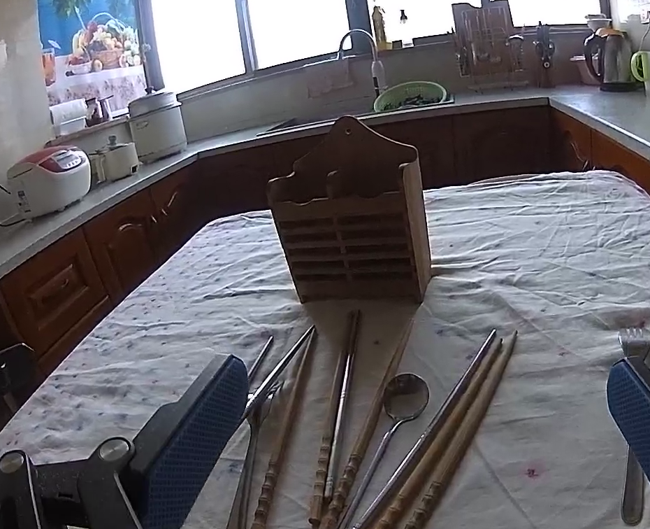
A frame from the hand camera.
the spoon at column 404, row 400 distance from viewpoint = 29.4 centimetres
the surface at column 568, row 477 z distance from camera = 20.0 centimetres
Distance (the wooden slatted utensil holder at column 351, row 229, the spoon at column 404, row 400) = 18.2 centimetres
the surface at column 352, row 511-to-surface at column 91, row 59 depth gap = 165.8 centimetres
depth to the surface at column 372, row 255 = 42.2 centimetres
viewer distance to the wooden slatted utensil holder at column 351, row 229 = 41.7 centimetres
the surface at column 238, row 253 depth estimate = 67.0 centimetres
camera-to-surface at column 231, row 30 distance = 219.7 centimetres
